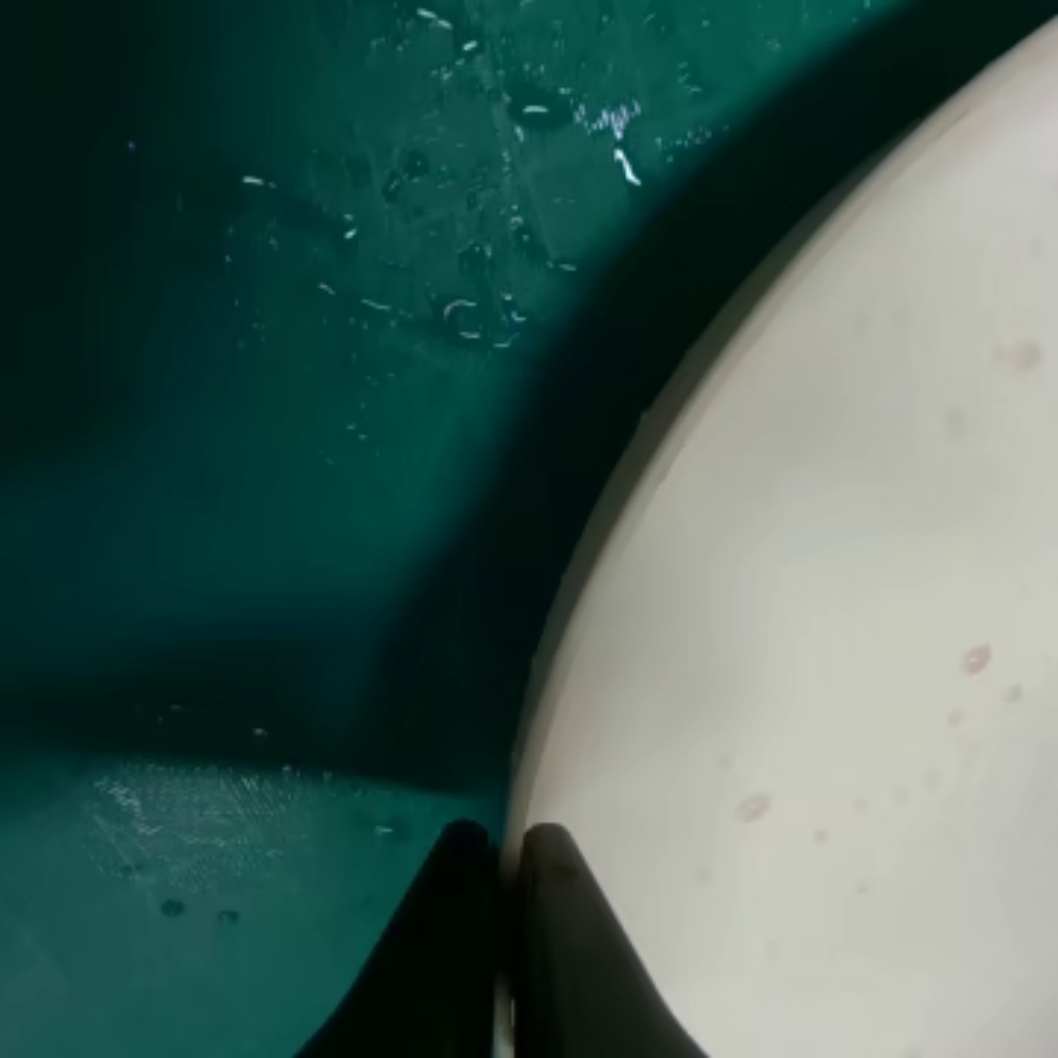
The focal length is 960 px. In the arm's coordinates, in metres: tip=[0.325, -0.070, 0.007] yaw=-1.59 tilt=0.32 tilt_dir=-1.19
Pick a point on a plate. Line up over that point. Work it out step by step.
Plate: at (1027, 530)
Spot straight below the gripper: (464, 798)
Gap right in the image: about 0.070 m
Gap up in the image: about 0.026 m
Image right, in the arm's axes = (cos(yaw), sin(yaw)) = (cos(-1.59), sin(-1.59)) = (-0.019, -1.000)
Image up, in the arm's axes = (-sin(yaw), cos(yaw)) = (1.000, -0.019)
Move = gap right * image right + gap up * image up = 0.070 * (-0.019, -1.000) + 0.026 * (1.000, -0.019) = (0.025, -0.070) m
Goal = tip + move = (0.325, -0.070) + (0.025, -0.070) = (0.350, -0.140) m
Length of the move = sqrt(0.025^2 + (-0.070)^2) = 0.074 m
Lined up to begin with (within 0.02 m)? 0.074 >= 0.02, so no
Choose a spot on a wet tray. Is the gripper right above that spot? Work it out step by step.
Wet tray: at (1, 442)
Spot straight below the gripper: (464, 798)
Gap right in the image: about -0.040 m
Gap up in the image: about 0.043 m
Image right, in the arm's axes = (cos(yaw), sin(yaw)) = (cos(-1.59), sin(-1.59)) = (-0.019, -1.000)
Image up, in the arm's axes = (-sin(yaw), cos(yaw)) = (1.000, -0.019)
Move = gap right * image right + gap up * image up = -0.040 * (-0.019, -1.000) + 0.043 * (1.000, -0.019) = (0.044, 0.039) m
Goal = tip + move = (0.325, -0.070) + (0.044, 0.039) = (0.369, -0.031) m
Length of the move = sqrt(0.044^2 + 0.039^2) = 0.059 m
Lined up (within 0.02 m)? 0.059 >= 0.02, so no
